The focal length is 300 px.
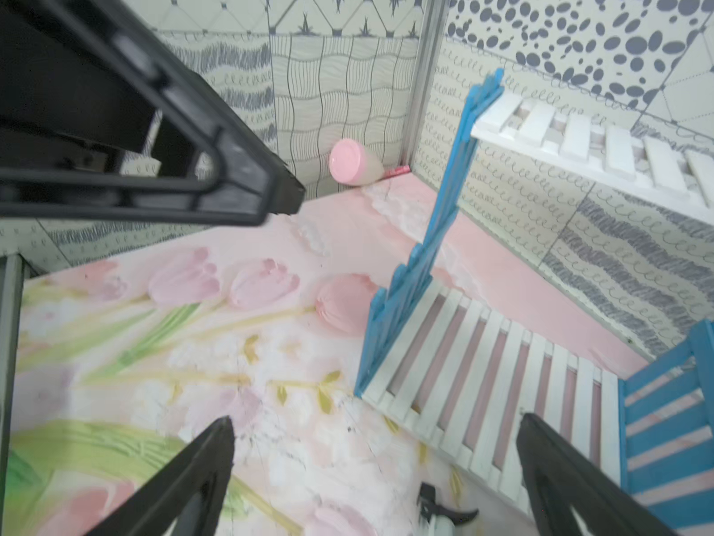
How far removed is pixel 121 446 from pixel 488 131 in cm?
43.2

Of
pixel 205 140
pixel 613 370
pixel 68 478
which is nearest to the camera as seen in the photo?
pixel 205 140

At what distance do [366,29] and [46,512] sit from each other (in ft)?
2.295

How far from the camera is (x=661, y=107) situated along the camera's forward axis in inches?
14.02

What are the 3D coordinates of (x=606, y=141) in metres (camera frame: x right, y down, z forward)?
(0.199, -0.094, 0.226)

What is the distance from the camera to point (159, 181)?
6.6cm

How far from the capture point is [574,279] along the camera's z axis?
1.685ft

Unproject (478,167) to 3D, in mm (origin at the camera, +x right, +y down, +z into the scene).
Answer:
(253, -196, 608)

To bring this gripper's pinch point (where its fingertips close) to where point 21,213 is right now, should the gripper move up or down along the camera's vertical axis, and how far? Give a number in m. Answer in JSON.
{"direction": "up", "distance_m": 0.058}

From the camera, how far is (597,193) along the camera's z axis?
442 millimetres

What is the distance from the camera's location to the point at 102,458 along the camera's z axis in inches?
11.92

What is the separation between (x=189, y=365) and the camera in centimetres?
36.9

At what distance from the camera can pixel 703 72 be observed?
1.046 ft

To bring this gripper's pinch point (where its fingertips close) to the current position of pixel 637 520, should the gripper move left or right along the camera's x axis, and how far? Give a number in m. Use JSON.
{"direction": "right", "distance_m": 0.048}

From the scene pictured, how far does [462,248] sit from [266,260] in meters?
0.354

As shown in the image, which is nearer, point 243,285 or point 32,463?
point 32,463

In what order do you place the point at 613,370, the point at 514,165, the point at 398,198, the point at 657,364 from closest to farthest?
the point at 657,364 < the point at 613,370 < the point at 514,165 < the point at 398,198

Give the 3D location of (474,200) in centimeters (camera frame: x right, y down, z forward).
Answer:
(25.8, -13.8, 64.3)

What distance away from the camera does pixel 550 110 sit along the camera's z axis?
0.260 metres

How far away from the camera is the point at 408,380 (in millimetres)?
360

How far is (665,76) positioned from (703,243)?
0.202 meters

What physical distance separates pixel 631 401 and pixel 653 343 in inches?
5.60

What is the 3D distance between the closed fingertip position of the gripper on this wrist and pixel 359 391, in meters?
0.264

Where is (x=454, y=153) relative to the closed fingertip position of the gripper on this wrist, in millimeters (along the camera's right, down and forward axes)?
(77, -139, 152)

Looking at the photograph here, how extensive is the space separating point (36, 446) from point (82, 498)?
7.3cm

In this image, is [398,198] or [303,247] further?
[398,198]

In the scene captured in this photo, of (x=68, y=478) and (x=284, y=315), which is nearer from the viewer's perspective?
(x=68, y=478)
